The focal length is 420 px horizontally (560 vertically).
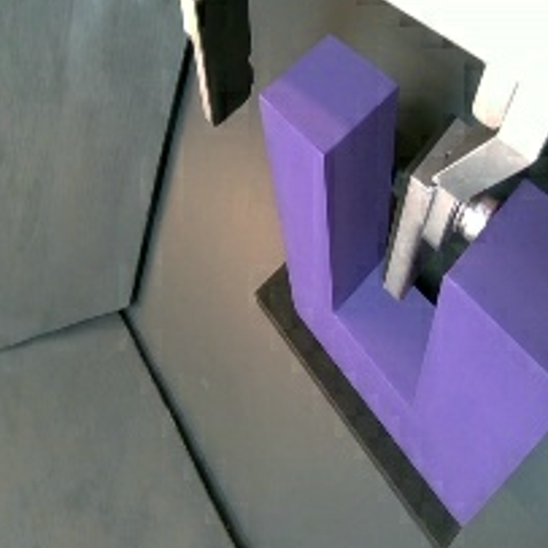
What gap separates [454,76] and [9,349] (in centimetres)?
42.3

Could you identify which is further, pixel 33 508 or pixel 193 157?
pixel 33 508

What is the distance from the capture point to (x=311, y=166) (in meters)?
0.125

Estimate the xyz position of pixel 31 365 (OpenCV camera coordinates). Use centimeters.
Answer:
(-22.7, 6.4, 39.7)

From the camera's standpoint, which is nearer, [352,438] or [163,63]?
[352,438]

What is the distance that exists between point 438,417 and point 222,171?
0.656 feet

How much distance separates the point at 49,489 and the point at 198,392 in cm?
13.8

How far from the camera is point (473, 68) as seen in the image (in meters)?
0.174

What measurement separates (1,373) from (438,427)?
409 mm

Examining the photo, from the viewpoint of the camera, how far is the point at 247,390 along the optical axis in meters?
0.289

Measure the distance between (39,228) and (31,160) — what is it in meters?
0.045

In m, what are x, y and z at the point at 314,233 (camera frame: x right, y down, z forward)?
(0.014, -0.011, 0.148)

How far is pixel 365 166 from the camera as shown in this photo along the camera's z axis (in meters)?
0.133

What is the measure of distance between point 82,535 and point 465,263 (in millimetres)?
332

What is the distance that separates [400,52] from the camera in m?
0.195

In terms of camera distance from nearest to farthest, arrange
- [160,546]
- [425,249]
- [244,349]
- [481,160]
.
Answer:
[481,160] < [425,249] < [244,349] < [160,546]

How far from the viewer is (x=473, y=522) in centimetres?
18.8

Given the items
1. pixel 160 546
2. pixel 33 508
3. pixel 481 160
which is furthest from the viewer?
pixel 33 508

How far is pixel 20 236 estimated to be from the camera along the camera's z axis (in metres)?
0.362

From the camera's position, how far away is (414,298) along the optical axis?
166 millimetres

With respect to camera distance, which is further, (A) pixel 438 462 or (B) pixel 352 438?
(B) pixel 352 438

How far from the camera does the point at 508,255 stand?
0.316ft

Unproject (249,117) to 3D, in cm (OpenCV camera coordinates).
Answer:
(-1.5, -7.5, 26.7)
